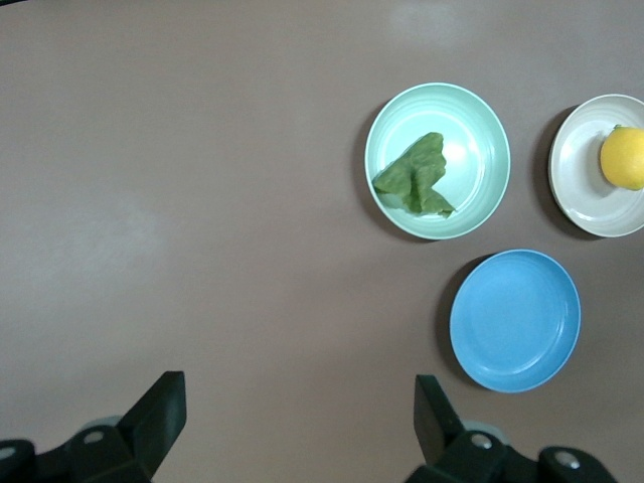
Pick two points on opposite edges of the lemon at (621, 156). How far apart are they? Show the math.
True size: about 8.4 cm
Edges: (621, 126), (621, 187)
Size in pixels = 187 - 126 = 61 px
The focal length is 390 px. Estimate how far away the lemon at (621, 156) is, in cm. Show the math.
Distance from the camera = focal length * true size / size in pixels = 390 * 8.4 / 61 = 53.7 cm
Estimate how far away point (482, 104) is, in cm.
50.3
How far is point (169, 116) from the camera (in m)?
0.46
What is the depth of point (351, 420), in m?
0.52
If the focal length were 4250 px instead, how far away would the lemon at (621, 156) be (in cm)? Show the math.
Distance from the camera = focal length * true size / size in pixels = 4250 * 8.4 / 61 = 585.2 cm
